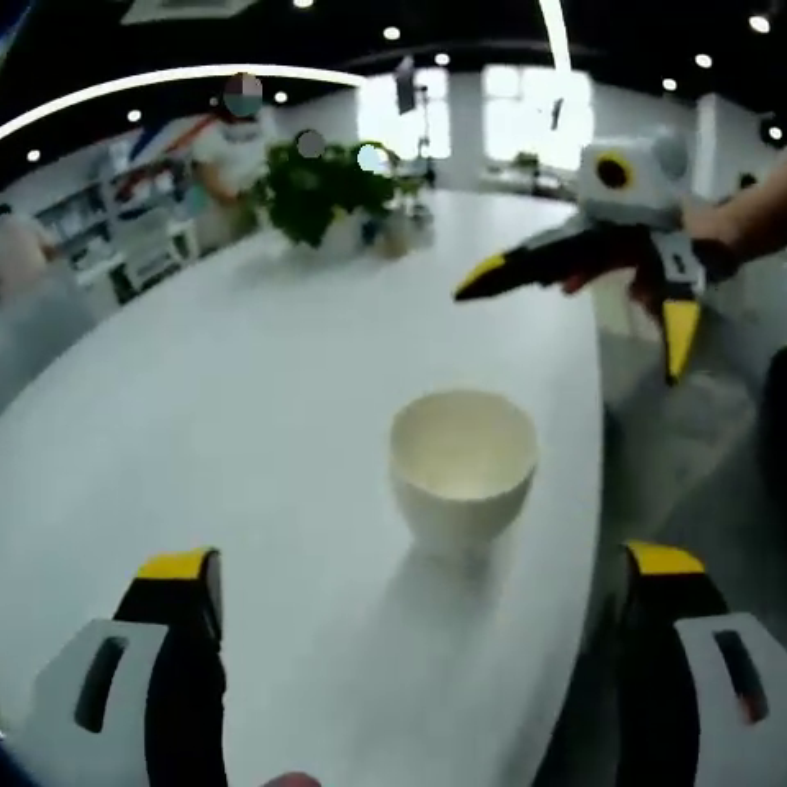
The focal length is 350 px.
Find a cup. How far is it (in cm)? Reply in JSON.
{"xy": [463, 446], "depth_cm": 18.3}
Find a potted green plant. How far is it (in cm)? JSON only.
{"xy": [305, 195], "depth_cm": 59.3}
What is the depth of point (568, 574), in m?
0.214
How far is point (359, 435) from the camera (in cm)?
33.5
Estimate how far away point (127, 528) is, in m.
0.246
